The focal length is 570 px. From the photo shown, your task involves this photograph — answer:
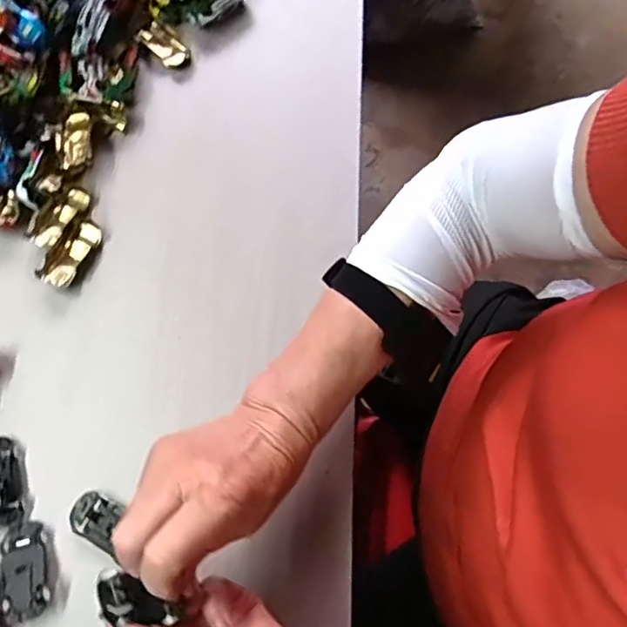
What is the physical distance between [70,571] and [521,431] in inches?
12.77

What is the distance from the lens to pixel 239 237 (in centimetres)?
52.2

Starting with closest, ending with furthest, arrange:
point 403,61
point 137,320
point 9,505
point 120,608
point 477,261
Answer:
point 120,608 < point 477,261 < point 9,505 < point 137,320 < point 403,61

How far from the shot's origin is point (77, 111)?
50.3cm

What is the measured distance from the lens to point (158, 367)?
18.25 inches

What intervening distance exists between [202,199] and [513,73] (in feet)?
4.03

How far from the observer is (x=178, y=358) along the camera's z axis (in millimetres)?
468

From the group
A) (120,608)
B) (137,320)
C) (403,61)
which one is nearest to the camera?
(120,608)

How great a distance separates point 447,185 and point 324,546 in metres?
0.26

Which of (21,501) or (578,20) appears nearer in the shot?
(21,501)

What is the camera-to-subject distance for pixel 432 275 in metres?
0.35

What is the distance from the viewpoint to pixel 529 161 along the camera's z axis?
31.8 centimetres

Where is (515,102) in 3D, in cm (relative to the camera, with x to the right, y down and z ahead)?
(52.6, -54.9, 148.1)

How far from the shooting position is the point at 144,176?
0.51m

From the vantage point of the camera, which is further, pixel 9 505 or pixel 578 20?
pixel 578 20

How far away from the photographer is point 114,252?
1.570 feet

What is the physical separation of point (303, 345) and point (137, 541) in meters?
0.14

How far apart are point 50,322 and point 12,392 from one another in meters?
0.06

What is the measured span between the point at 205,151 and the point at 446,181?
0.884ft

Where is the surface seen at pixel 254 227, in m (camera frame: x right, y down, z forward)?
(-0.055, -0.080, 0.533)

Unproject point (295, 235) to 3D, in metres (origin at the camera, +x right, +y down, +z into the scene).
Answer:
(-0.017, -0.074, 0.545)

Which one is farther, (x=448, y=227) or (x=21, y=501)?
(x=21, y=501)

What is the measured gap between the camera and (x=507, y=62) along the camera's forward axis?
144.1 centimetres
